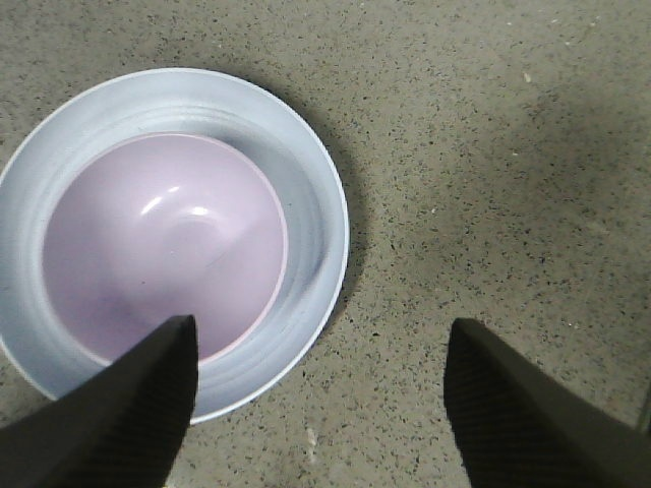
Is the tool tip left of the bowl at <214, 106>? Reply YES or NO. NO.
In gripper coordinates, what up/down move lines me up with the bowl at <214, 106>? Up: 0.023m.
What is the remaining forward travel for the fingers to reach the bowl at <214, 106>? 0.252m.
